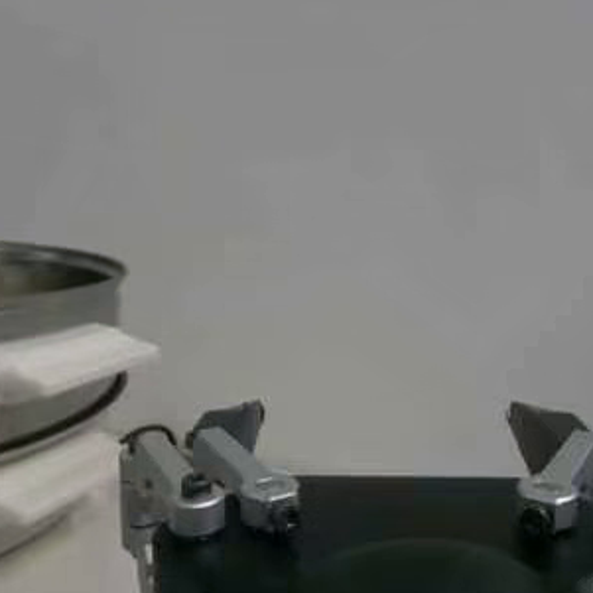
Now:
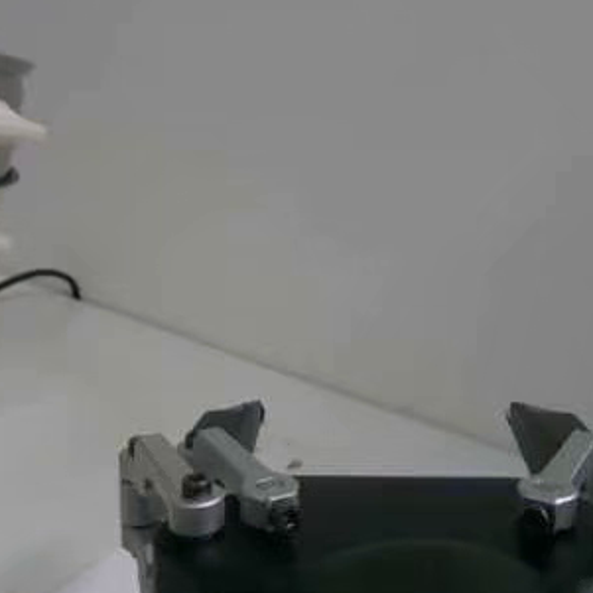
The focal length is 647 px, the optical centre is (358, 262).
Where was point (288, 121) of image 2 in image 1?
[349, 250]
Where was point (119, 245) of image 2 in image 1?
[205, 389]
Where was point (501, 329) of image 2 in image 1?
out of view
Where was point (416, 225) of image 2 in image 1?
[492, 332]
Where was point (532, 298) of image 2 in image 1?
out of view
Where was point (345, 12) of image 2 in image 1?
[387, 141]
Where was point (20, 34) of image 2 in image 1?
[85, 207]
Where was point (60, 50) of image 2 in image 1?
[123, 216]
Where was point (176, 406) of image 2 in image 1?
hidden
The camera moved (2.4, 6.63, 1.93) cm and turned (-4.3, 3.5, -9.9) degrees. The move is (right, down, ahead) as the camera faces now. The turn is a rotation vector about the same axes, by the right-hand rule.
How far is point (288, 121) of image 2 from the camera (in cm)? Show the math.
Match in image 1: (349, 250)
Lens distortion: small
Corrected for the turn = (349, 250) rotated by (4.3, -3.5, 9.9) degrees = (316, 197)
Parallax in y = 197 − 121 = 76 px
Pixels from centre = 197 − 262 = -65 px
Depth = (focal length × move down − pixels from centre × move ahead) ÷ parallax = (647 × 6.63 − (-65) × 1.93) ÷ 76 = (4289.61 − (-125.45)) ÷ 76 = 4415.06 ÷ 76 = 58.1 cm
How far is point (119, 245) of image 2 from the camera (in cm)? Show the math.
Match in image 1: (205, 389)
Lens distortion: small
Corrected for the turn = (205, 389) rotated by (4.3, -3.5, 9.9) degrees = (149, 310)
Parallax in y = 310 − 245 = 65 px
Pixels from centre = 310 − 262 = 48 px
Depth = (focal length × move down − pixels from centre × move ahead) ÷ parallax = (647 × 6.63 − 48 × 1.93) ÷ 65 = (4289.61 − 92.64) ÷ 65 = 4196.97 ÷ 65 = 64.6 cm
